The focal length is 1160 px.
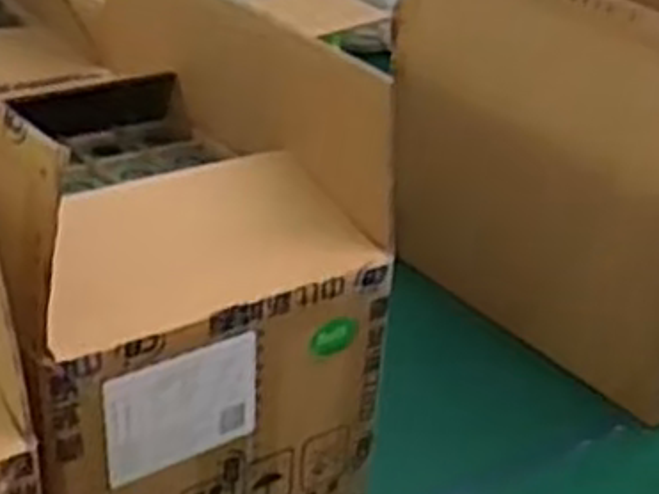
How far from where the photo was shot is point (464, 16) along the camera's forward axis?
781 mm

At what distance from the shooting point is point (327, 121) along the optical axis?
1.951ft

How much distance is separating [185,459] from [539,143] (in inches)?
12.64

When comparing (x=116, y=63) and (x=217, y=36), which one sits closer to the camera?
(x=217, y=36)

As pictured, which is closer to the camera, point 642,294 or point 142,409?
point 142,409

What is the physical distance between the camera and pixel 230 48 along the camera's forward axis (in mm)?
644

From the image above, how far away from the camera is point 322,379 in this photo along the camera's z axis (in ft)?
1.94

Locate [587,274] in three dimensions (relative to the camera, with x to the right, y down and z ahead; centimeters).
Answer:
(16.4, 1.8, 73.2)

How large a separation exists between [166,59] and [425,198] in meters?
0.22

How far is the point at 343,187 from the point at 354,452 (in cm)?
14.8

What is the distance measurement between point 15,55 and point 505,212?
347 millimetres

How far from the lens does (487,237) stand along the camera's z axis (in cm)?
79.6

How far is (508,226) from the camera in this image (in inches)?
30.57

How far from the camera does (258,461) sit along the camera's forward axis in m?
0.59

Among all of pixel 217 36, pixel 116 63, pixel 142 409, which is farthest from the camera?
pixel 116 63

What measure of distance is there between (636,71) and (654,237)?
97mm

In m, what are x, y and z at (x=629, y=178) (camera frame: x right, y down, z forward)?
(0.180, -0.041, 0.691)

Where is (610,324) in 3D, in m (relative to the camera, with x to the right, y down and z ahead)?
(0.179, 0.049, 0.728)

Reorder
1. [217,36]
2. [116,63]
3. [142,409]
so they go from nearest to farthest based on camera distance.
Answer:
[142,409] → [217,36] → [116,63]

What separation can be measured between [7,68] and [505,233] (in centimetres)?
34.4

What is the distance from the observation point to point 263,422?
58.1 cm

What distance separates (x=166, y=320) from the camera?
1.727 feet

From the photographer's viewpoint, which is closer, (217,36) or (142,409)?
(142,409)
